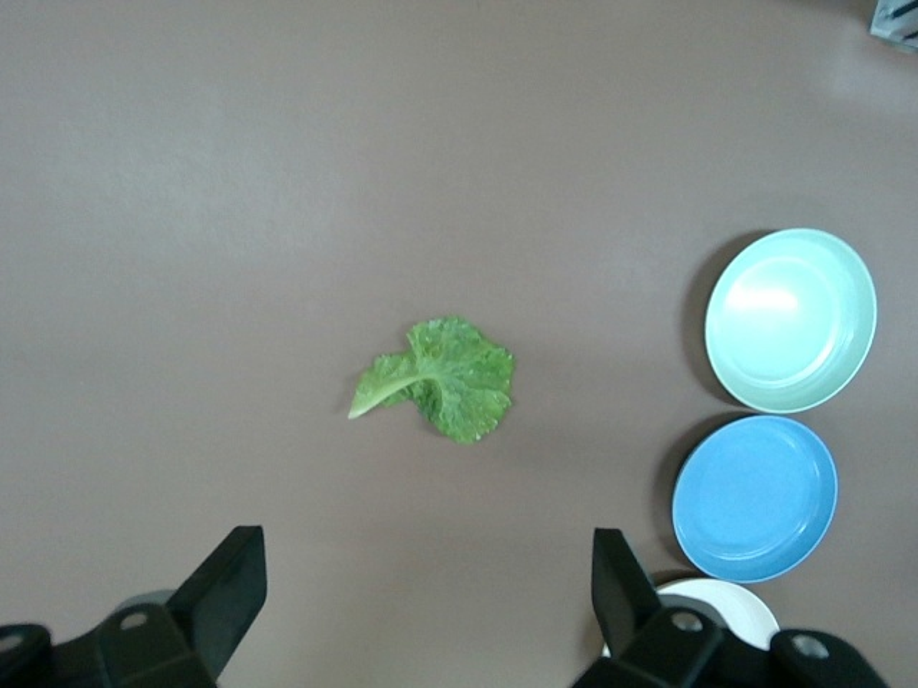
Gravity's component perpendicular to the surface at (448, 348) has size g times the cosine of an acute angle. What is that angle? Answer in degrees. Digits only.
13
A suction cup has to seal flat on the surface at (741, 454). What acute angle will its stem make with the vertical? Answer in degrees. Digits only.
2
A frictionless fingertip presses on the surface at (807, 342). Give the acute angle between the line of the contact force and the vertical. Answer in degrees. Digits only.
1
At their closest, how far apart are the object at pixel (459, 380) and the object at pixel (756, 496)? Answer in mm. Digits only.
212
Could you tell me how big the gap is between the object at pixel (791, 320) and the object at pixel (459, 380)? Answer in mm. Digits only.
211
